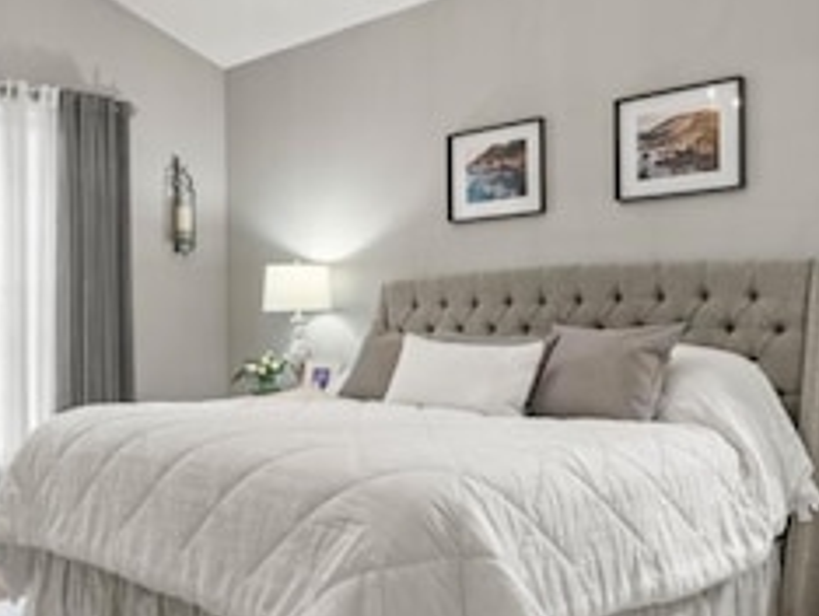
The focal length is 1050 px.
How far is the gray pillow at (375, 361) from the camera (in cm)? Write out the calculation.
Edges: (387, 331), (359, 400)
Real size: about 30.6 cm
Size in pixels = sqrt((387 - 359)^2 + (400 - 331)^2) = 74 px
Distance = focal length * real size / size in pixels = 1050 * 30.6 / 74 = 434.2 cm
